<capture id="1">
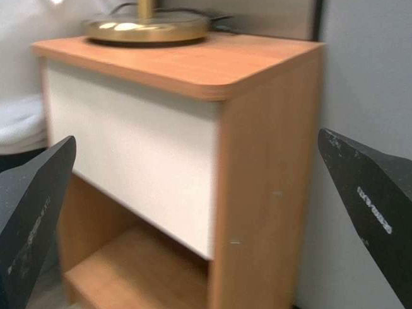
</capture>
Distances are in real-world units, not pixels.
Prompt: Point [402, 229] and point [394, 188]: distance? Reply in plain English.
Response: From point [402, 229] to point [394, 188] it is 9 mm.

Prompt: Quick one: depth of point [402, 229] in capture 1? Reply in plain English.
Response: Point [402, 229] in capture 1 appears at a camera distance of 91 mm.

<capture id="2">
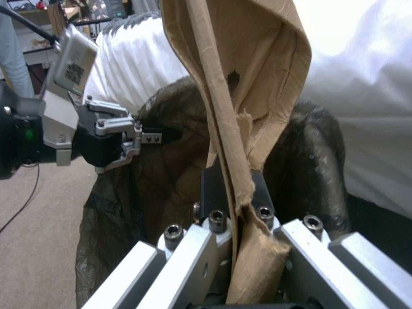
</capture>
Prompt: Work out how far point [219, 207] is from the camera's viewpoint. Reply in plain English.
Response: Point [219, 207] appears at a camera distance of 106 mm.

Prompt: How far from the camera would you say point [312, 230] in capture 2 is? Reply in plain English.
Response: The depth of point [312, 230] in capture 2 is 86 mm.

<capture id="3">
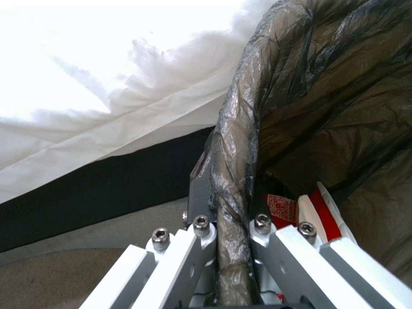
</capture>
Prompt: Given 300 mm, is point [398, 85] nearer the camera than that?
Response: yep

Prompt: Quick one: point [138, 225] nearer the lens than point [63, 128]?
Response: nope

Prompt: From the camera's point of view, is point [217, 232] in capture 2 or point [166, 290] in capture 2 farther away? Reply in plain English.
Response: Between point [217, 232] in capture 2 and point [166, 290] in capture 2, the one that lies farther from the camera is point [217, 232] in capture 2.

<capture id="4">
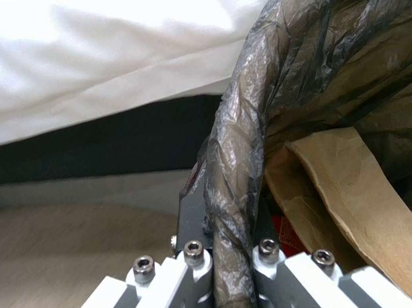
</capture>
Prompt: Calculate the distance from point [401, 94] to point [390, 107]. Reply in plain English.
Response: Measured point to point, point [401, 94] and point [390, 107] are 10 mm apart.

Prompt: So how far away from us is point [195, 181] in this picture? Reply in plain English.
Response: Relative to the camera, point [195, 181] sits at a depth of 132 mm.

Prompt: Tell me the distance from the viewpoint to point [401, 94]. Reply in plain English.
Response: Point [401, 94] has a depth from the camera of 200 mm.

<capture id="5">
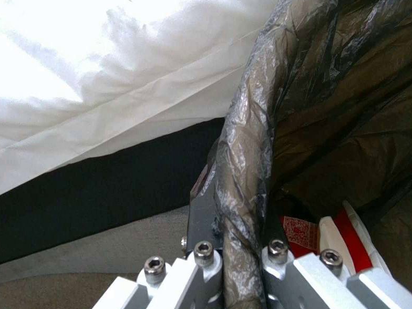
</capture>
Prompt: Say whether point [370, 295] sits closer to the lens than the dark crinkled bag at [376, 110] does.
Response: yep

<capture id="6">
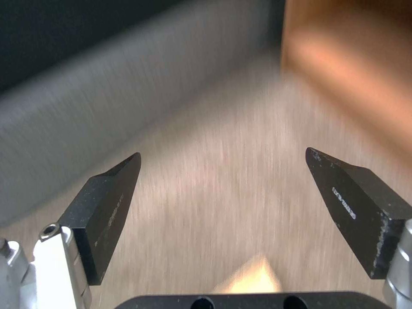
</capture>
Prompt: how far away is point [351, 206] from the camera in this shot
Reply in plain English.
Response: The z-distance from the camera to point [351, 206] is 91 mm.

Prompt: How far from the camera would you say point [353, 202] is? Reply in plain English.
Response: From the viewpoint of this photo, point [353, 202] is 89 mm away.

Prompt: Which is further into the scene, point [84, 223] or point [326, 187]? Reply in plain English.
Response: Measured from the camera, the farther of point [84, 223] and point [326, 187] is point [326, 187].

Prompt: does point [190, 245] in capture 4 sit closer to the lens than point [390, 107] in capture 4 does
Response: yep

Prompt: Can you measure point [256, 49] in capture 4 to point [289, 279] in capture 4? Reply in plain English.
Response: The estimated distance from point [289, 279] in capture 4 to point [256, 49] in capture 4 is 70 mm.

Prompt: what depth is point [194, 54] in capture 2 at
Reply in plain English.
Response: The z-distance from the camera to point [194, 54] in capture 2 is 109 mm.

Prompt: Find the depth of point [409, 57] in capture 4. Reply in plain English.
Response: The range from the camera to point [409, 57] in capture 4 is 177 mm.

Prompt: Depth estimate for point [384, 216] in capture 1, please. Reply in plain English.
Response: The camera's distance to point [384, 216] in capture 1 comes out to 98 mm.

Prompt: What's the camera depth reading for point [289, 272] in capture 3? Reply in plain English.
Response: The camera's distance to point [289, 272] in capture 3 comes out to 80 mm.

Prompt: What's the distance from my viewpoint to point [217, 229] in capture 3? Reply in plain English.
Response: The depth at point [217, 229] in capture 3 is 97 mm.

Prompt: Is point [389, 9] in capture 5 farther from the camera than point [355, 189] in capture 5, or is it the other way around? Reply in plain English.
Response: Measured from the camera, the farther of point [389, 9] in capture 5 and point [355, 189] in capture 5 is point [355, 189] in capture 5.

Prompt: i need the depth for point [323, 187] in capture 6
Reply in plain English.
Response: Seen from the camera, point [323, 187] in capture 6 lies at a depth of 112 mm.

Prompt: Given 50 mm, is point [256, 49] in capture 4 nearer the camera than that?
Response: nope

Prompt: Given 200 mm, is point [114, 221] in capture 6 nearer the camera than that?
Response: yep

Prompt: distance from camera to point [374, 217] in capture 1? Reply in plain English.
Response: Point [374, 217] in capture 1 sits 103 mm from the camera.

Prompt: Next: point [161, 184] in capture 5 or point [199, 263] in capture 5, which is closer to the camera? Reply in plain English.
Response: Of point [161, 184] in capture 5 and point [199, 263] in capture 5, the one in front from the camera's view is point [199, 263] in capture 5.

